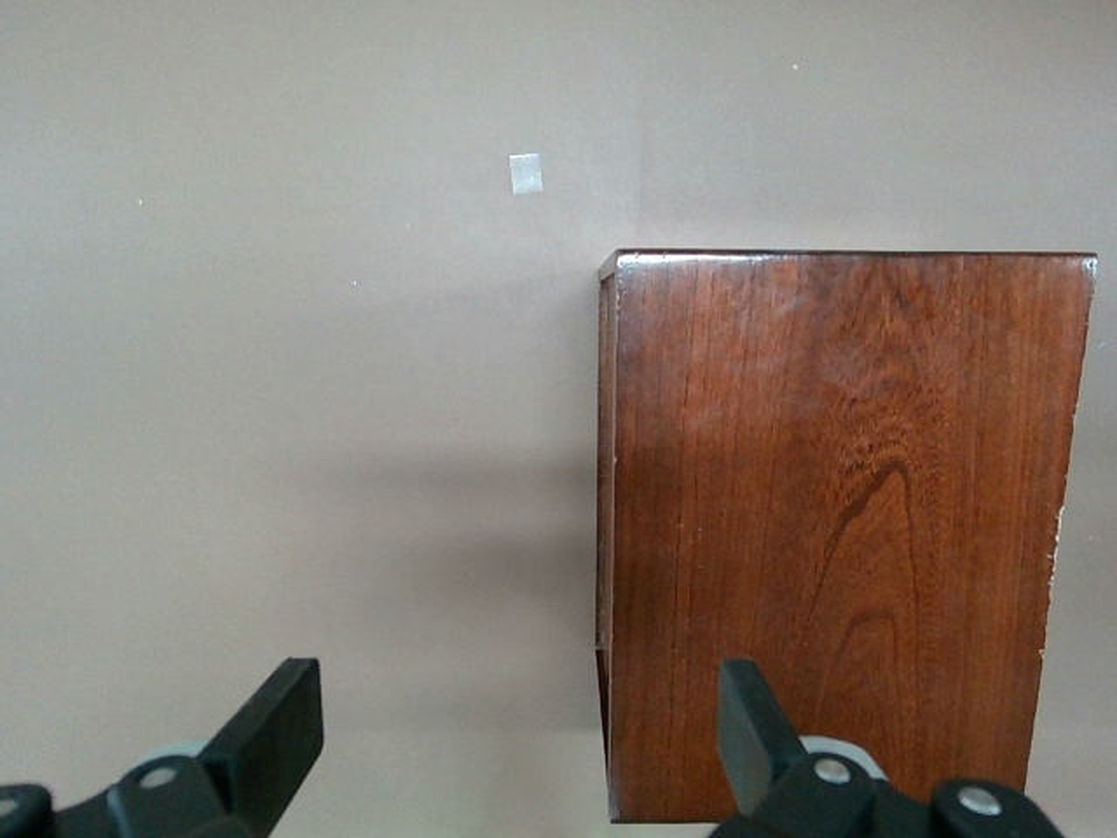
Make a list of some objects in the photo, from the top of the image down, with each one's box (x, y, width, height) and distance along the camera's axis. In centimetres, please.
white tape piece: [510, 154, 33, 42], 54.6 cm
brown wooden box: [597, 251, 499, 571], 37.6 cm

